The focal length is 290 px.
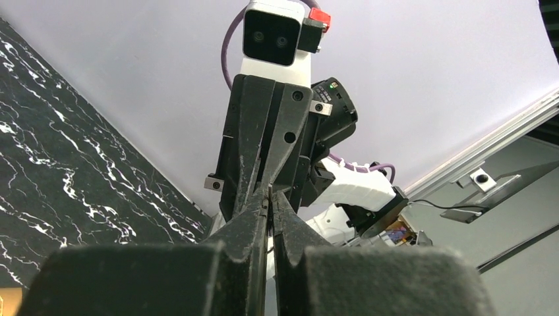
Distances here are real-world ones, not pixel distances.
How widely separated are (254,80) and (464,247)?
3361 mm

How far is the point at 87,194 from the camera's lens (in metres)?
0.511

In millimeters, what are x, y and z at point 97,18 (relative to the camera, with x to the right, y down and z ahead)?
(-415, -334, 662)

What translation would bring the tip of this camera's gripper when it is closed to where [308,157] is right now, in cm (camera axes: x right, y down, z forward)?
(3.0, -2.1, 8.8)

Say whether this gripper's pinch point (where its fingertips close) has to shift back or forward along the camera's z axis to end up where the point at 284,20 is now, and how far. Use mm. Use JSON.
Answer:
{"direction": "forward", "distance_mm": 52}

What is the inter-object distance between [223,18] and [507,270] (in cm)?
304.3

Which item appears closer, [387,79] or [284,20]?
[284,20]

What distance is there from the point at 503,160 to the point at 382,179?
3280mm

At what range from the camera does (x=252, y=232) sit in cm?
8.7

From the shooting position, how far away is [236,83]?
8.43 inches

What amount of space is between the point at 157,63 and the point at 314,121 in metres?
0.595

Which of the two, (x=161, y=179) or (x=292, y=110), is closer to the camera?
(x=292, y=110)

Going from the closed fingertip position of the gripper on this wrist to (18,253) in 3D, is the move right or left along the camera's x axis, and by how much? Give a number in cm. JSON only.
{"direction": "left", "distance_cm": 33.0}

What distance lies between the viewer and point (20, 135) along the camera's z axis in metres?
0.479

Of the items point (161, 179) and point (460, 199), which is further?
point (460, 199)

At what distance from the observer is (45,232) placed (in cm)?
40.9

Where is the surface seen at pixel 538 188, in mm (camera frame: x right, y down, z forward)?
(2668, 283, 2846)

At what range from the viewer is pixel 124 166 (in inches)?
25.29

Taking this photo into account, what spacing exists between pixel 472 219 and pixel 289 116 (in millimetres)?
627

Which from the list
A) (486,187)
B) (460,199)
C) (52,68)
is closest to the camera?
(52,68)

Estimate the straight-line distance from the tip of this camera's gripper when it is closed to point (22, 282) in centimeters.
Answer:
39.3

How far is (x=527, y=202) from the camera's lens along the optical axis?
2.788 meters

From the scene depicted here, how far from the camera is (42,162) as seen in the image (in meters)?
0.477

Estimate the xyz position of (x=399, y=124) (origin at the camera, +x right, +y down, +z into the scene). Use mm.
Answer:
(328, -95, 747)

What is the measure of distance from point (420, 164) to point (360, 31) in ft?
1.288

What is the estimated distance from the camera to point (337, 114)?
0.290 metres

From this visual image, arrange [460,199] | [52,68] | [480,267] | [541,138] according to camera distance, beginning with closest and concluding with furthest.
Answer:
[52,68] → [460,199] → [480,267] → [541,138]
